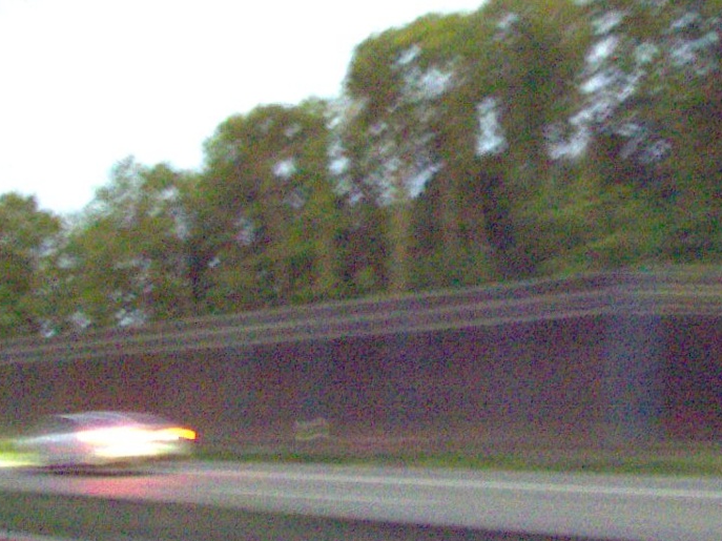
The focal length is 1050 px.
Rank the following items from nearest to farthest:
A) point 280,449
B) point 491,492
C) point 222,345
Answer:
point 491,492 < point 280,449 < point 222,345

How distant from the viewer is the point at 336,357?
109ft

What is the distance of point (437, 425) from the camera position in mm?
29841

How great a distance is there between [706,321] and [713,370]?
1177 mm

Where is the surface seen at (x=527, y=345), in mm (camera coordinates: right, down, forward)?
(4473, 1945, 27783)

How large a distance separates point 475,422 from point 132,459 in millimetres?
9251

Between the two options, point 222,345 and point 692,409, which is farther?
point 222,345

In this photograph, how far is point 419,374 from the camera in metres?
30.5

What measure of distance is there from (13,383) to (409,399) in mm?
24385

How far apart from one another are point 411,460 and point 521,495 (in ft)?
36.9

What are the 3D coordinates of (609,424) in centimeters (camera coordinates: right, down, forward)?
(619, 373, 2550)

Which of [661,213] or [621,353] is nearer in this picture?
[621,353]

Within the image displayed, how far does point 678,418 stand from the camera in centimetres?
2500

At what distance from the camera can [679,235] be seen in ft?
189

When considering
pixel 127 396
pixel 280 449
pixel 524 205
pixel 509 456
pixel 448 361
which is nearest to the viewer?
pixel 509 456

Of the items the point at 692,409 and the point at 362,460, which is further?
the point at 362,460

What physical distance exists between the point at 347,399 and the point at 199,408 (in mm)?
7850

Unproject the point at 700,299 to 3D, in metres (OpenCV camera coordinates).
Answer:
(8.43, 0.70, 25.45)

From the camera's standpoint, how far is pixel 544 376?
27.2 metres

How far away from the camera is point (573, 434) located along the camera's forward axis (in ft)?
86.1

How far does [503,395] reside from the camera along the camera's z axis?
92.6 feet

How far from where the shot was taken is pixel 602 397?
25793 mm

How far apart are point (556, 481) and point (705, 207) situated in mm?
38017
